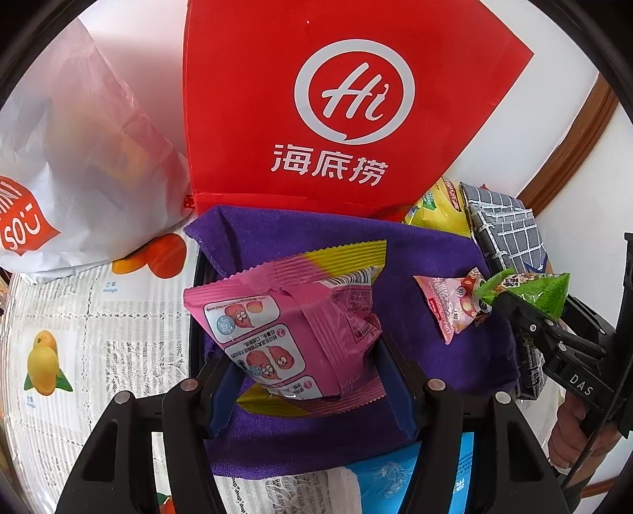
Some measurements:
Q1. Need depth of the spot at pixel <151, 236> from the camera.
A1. around 19.6 cm

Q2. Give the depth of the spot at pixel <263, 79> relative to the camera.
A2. around 11.0 cm

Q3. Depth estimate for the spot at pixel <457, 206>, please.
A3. around 30.4 cm

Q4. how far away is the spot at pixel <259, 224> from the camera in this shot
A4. around 21.2 cm

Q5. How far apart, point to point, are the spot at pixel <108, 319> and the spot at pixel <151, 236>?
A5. around 8.9 cm

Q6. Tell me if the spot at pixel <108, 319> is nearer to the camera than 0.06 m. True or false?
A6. false

